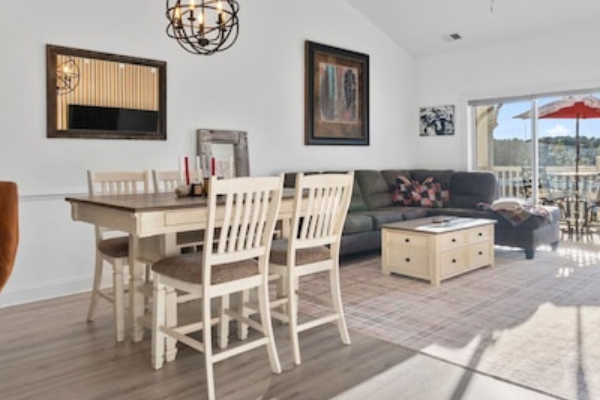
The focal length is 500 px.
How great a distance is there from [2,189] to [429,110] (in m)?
6.47

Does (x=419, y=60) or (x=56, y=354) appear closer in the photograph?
(x=56, y=354)

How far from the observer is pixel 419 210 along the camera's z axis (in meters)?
6.09

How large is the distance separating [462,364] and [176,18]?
2.59 metres

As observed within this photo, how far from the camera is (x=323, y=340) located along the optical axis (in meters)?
3.04

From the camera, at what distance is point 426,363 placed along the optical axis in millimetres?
2680

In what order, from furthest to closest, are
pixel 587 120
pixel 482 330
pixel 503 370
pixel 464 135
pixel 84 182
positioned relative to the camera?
pixel 464 135
pixel 587 120
pixel 84 182
pixel 482 330
pixel 503 370

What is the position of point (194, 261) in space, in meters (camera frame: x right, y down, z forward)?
(-0.53, 0.30, 2.54)

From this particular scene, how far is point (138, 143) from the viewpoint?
14.6 ft

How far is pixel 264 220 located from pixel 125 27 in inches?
106

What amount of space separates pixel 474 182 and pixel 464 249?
6.42 feet

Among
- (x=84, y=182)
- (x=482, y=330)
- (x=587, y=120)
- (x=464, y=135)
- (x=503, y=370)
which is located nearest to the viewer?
(x=503, y=370)

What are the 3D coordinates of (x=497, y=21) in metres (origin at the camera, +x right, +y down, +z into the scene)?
(2.41, -2.18, 5.83)

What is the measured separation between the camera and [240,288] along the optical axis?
2.55 meters

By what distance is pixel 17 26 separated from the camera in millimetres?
3756

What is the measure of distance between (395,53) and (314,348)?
519 centimetres

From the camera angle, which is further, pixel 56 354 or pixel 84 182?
pixel 84 182

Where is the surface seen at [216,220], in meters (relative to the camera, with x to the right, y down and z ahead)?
(-0.43, 0.10, 2.59)

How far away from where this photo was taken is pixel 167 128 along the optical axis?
4.62 meters

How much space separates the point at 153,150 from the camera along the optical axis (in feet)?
15.0

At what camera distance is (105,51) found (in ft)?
13.8

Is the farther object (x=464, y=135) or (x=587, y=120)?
(x=464, y=135)

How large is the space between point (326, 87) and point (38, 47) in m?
3.23
